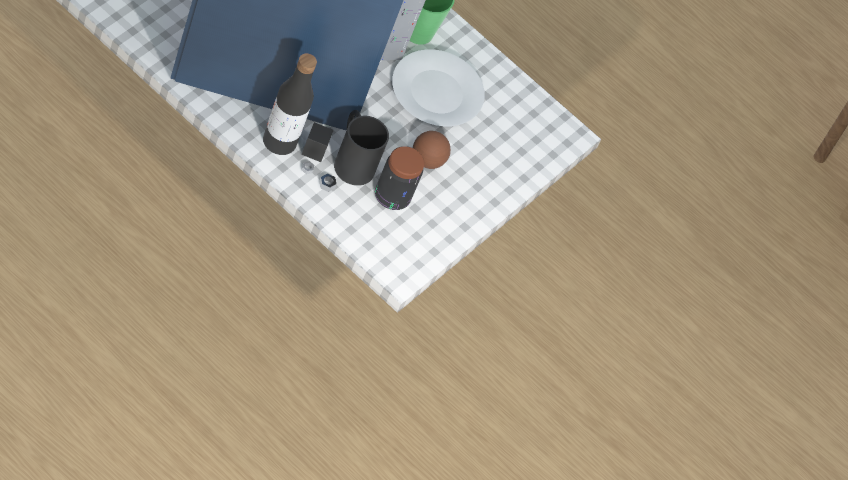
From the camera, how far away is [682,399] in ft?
17.79

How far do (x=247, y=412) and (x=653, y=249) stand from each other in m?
0.98

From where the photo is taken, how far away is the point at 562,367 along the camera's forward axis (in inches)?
212.37

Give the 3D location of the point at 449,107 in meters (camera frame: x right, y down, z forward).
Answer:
(0.045, -0.235, 4.809)

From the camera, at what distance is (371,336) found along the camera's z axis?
209.56 inches

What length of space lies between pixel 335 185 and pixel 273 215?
31.35 inches

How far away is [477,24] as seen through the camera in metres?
5.83

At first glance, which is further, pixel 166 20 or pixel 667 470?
pixel 667 470

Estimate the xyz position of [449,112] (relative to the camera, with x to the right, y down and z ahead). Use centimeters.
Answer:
(4.5, -22.6, 480.2)

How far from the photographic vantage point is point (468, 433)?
5.25 m

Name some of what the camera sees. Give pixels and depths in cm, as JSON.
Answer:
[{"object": "mug", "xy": [361, 149], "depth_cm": 458.4}, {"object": "ball", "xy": [433, 148], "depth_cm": 467.6}]

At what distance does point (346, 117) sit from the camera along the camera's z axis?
469.9 cm

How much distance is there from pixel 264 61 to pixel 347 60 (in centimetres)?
14.7

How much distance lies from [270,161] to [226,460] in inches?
27.93

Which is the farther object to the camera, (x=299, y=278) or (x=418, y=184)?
(x=299, y=278)

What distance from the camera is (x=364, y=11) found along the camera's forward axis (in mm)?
4468

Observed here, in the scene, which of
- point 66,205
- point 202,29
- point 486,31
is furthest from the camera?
point 486,31

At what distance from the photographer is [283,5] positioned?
4489mm
